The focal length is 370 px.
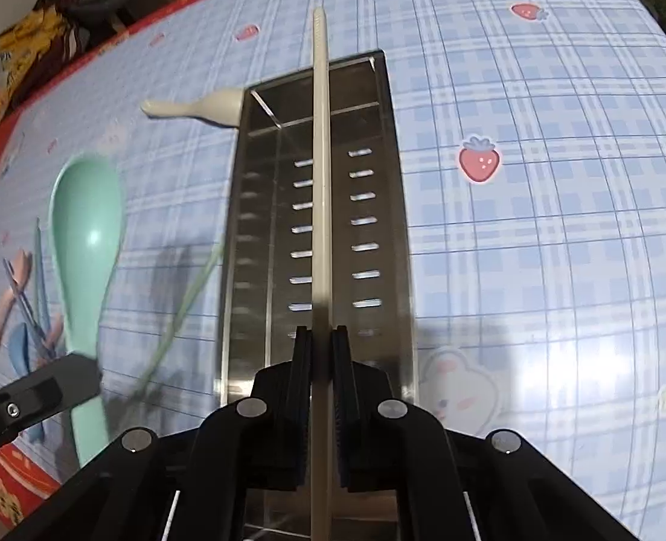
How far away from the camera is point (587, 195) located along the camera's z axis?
0.554 feet

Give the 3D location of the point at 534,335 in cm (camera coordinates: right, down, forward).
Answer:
(9.9, 3.4, 16.3)

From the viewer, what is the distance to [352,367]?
0.10 metres

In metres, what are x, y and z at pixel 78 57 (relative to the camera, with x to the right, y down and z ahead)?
(-0.695, -0.570, 0.711)

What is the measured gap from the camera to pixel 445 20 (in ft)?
0.77

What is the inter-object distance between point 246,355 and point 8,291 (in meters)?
0.38

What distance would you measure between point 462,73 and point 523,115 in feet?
0.17

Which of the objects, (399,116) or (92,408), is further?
(399,116)

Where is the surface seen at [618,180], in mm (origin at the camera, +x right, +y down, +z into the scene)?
(166, -48, 163)

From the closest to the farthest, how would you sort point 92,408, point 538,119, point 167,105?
1. point 92,408
2. point 538,119
3. point 167,105

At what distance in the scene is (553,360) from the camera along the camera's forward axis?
6.13 inches

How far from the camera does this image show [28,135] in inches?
19.11

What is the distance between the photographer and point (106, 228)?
143mm

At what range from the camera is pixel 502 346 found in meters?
0.17

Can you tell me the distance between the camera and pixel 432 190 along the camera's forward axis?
7.98 inches

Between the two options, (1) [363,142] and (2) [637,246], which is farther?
(1) [363,142]

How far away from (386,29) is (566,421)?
0.30 meters

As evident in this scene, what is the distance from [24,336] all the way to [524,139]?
1.602 feet

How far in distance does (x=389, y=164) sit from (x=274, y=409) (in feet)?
0.42

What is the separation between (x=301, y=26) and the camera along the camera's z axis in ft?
0.94

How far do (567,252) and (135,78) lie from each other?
479 millimetres

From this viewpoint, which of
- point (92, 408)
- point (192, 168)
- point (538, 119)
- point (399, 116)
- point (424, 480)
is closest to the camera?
point (424, 480)
